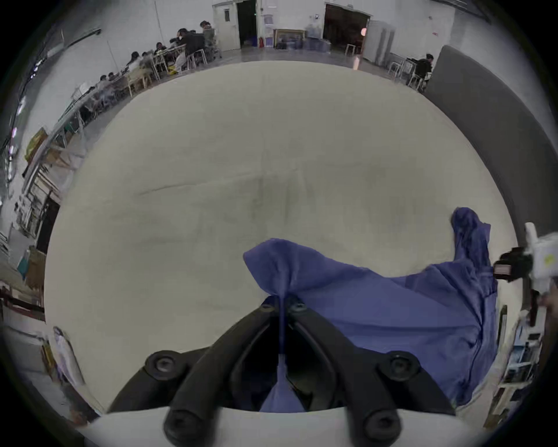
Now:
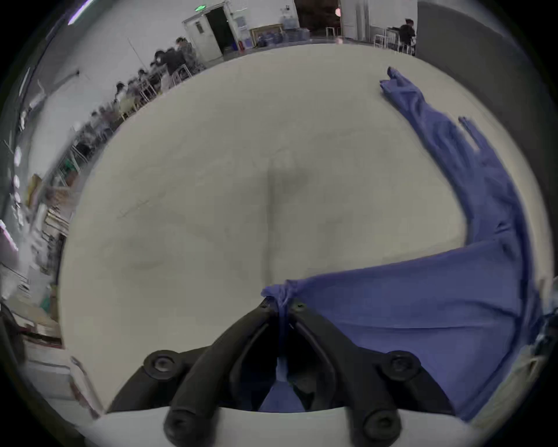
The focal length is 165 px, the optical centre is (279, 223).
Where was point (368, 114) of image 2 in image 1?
[371, 151]
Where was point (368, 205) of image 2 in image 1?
[359, 221]
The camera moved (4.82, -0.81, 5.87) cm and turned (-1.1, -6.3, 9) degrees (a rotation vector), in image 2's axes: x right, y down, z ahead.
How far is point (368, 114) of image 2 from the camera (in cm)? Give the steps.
In image 1: (371, 151)
Lens distortion: too large to triangulate
Depth by eye ≈ 19.7 cm
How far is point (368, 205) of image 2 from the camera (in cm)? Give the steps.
In image 1: (359, 221)
Lens distortion: too large to triangulate
Depth by eye ≈ 14.7 cm
